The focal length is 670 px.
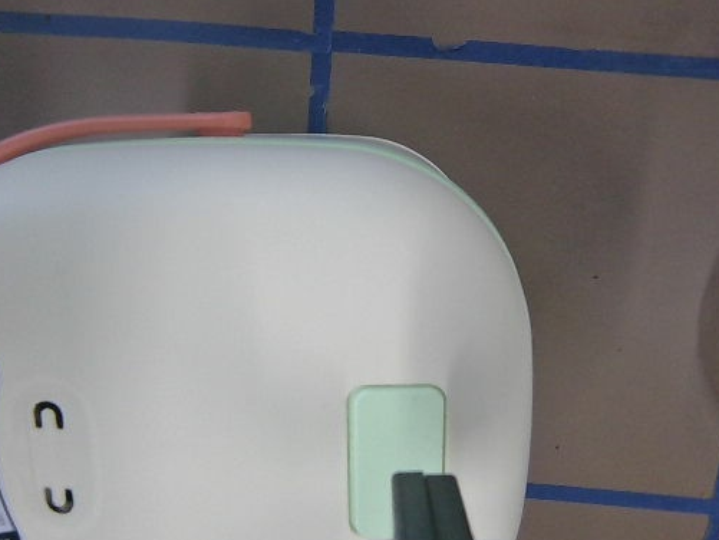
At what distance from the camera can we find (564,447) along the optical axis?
37.8 centimetres

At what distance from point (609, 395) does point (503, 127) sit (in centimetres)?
16.0

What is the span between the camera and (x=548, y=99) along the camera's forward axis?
1.094ft

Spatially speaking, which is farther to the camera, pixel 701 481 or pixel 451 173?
pixel 701 481

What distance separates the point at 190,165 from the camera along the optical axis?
17.5 cm

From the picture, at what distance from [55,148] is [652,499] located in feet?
1.182

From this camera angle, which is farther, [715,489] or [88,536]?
[715,489]

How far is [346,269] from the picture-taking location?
17.0 cm

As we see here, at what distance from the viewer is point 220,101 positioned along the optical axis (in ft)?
1.130

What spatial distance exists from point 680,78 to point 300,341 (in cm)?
25.9

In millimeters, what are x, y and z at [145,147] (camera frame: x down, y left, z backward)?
(-33, 58, -184)

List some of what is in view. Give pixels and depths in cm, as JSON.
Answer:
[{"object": "button", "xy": [398, 435], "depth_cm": 17.7}]

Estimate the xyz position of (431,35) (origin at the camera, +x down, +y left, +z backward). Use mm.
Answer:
(-116, -35, -330)

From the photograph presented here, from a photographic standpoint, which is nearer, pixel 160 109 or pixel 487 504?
pixel 487 504

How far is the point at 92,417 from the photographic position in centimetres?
18.0

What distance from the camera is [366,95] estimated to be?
339mm

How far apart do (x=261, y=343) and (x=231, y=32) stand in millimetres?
217

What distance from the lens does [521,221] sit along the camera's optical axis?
13.74 inches
